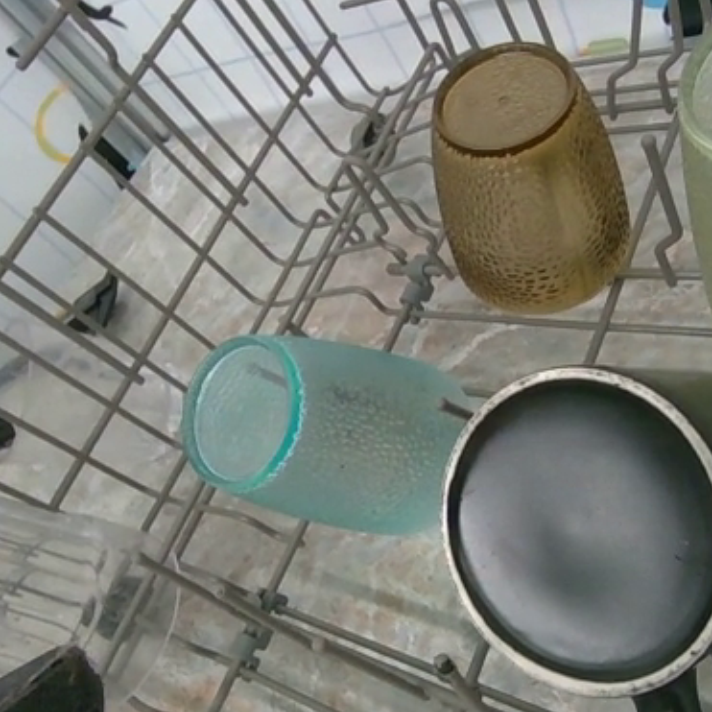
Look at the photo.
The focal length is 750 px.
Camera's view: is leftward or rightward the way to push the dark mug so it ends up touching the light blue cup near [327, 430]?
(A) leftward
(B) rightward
(A) leftward
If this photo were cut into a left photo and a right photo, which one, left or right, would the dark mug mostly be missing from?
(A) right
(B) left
(B) left
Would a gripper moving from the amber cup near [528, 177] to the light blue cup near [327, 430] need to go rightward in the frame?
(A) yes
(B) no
(B) no
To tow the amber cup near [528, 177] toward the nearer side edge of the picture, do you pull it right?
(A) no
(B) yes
(B) yes
